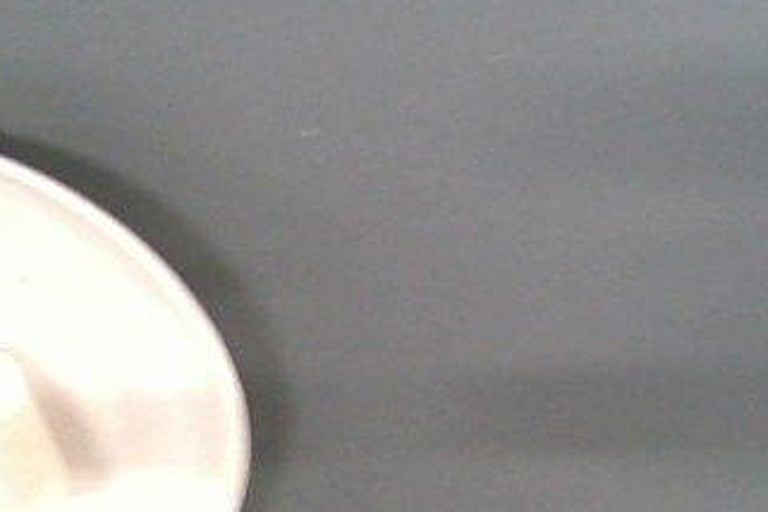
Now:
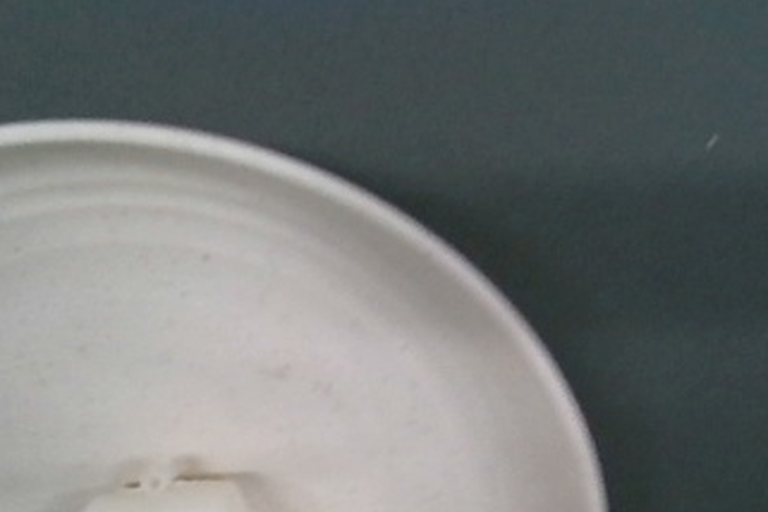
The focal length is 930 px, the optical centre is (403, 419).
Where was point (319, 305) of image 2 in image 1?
[43, 233]
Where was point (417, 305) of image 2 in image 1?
[104, 235]
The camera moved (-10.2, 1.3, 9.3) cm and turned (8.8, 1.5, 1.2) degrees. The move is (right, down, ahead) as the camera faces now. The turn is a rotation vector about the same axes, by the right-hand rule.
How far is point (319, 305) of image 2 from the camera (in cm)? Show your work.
In image 1: (43, 233)
Lens distortion: small
With the camera's turn undone = (43, 233) rotated by (-8.8, -1.5, -1.2) degrees = (19, 385)
Shift in x = 19 - 319 = -300 px
Pixels from centre = 19 - 403 = -384 px
Depth = (focal length * move right - pixels from centre * move ahead) / shift = (930 * (-10.2) - (-384) * 9.3) / (-300) = (-9486 - (-3571.2)) / (-300) = -5914.8 / (-300) = 19.7 cm
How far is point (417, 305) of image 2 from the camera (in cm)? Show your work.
In image 1: (104, 235)
Lens distortion: small
With the camera's turn undone = (104, 235) rotated by (-8.8, -1.5, -1.2) degrees = (80, 386)
Shift in x = 80 - 417 = -337 px
Pixels from centre = 80 - 403 = -323 px
Depth = (focal length * move right - pixels from centre * move ahead) / shift = (930 * (-10.2) - (-323) * 9.3) / (-337) = (-9486 - (-3003.9)) / (-337) = -6482.1 / (-337) = 19.2 cm
